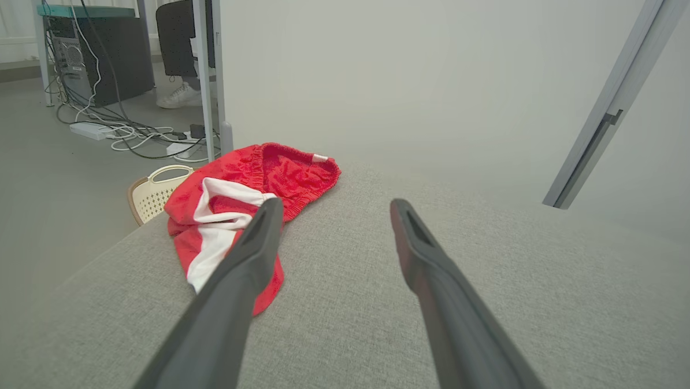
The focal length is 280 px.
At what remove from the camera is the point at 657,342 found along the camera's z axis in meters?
0.235

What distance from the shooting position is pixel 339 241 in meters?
0.310

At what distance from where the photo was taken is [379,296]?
0.835 ft

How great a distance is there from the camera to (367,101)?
2.498 feet

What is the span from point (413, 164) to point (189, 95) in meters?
1.887

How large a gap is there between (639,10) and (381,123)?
56.9 cm

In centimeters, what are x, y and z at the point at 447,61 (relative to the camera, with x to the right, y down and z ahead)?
(24.4, -31.7, 65.5)

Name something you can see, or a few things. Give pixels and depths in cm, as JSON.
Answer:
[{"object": "garment", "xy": [236, 195], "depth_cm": 27.3}, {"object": "computer case", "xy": [100, 50], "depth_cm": 150.4}]

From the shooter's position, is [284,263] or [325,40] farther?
[325,40]

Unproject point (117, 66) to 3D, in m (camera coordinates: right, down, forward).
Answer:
(-1.343, -0.752, 1.606)

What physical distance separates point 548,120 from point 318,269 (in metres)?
0.665

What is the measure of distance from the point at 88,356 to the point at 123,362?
0.087 feet

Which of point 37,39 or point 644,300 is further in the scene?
point 37,39

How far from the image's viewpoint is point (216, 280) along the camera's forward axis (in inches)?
2.75

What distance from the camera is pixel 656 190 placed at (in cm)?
62.8

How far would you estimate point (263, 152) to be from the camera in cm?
37.5

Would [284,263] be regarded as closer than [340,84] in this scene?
Yes

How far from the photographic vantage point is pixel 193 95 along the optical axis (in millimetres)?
2060
